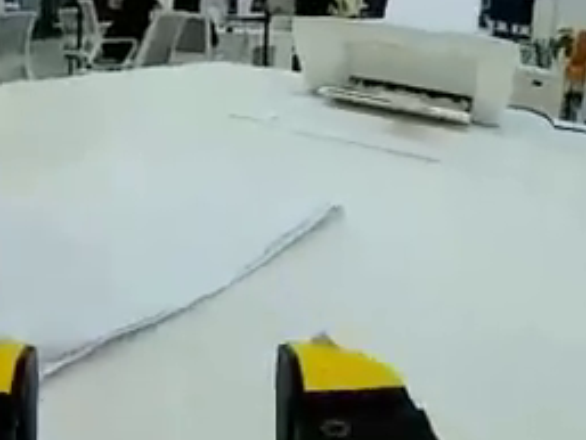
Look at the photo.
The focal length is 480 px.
From where the camera stands, is pixel [308, 115] or pixel [354, 283] closer?
A: pixel [354, 283] B: pixel [308, 115]

A

Please report the distance between the lens and pixel [420, 174].
A: 482 millimeters B: 1052 millimeters C: 2295 millimeters D: 5006 millimeters

A

the depth at pixel [80, 322]?
A: 204 millimeters B: 1731 millimeters C: 848 millimeters D: 415 millimeters

A

Estimate the true distance between pixel [172, 94] and pixel [420, 174].
A: 285 millimeters B: 477 millimeters

B

Is the distance from the camera to pixel [450, 135] greater than the distance to pixel [379, 174]?
A: No B: Yes

B

How far into the scene is pixel [172, 94], counting from the camera?
A: 357 millimeters B: 775 millimeters C: 164 millimeters

B

What is the distance between pixel [354, 283] and pixel [379, 174], measured point to point?
A: 65 millimeters B: 119 millimeters C: 400 millimeters D: 218 millimeters

D

